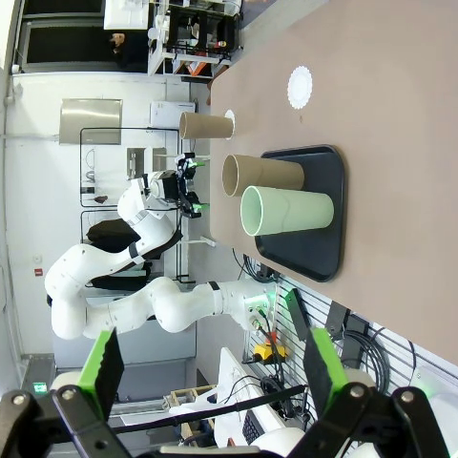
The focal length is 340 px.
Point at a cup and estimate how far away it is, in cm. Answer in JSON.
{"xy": [271, 210], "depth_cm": 55.0}
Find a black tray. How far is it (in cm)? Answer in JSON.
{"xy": [311, 252], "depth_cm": 67.8}
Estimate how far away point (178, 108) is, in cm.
422.3
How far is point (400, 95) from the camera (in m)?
0.42
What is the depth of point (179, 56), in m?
2.93
